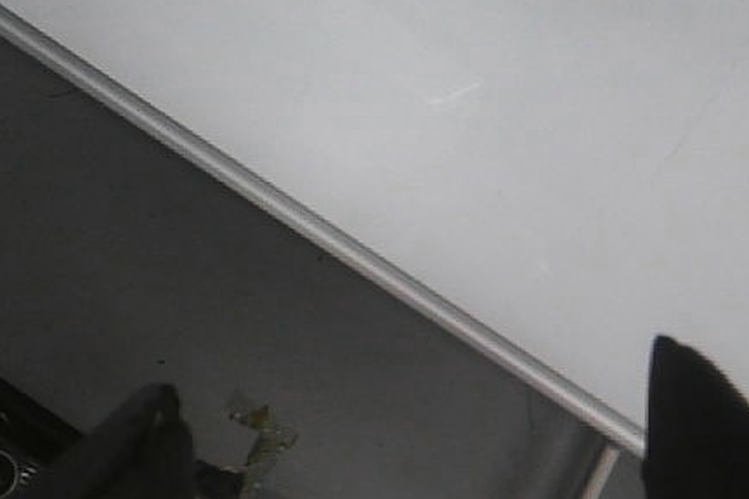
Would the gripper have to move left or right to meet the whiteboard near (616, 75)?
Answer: right
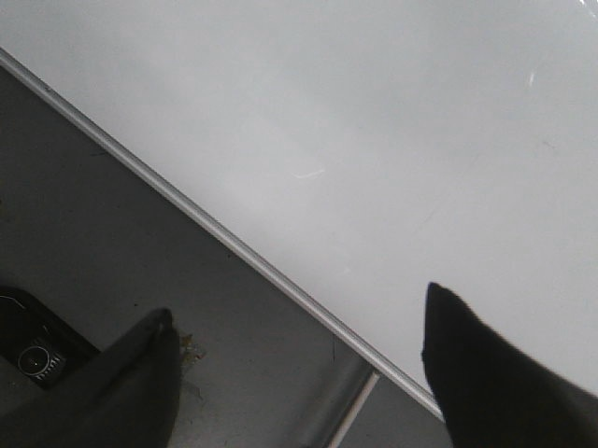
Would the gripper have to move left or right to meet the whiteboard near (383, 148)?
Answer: right
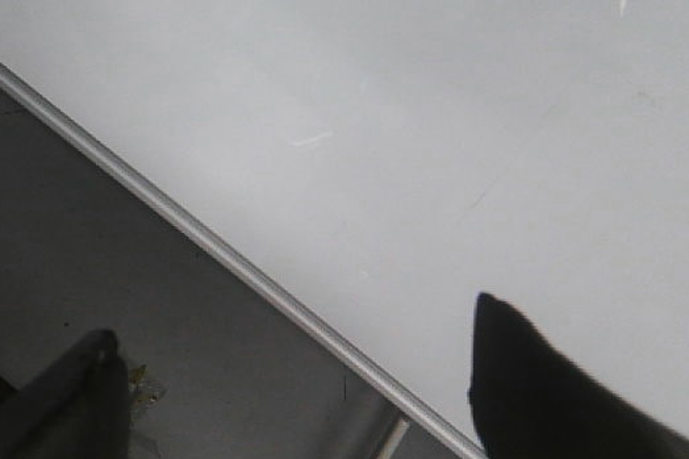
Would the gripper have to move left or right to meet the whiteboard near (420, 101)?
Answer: right
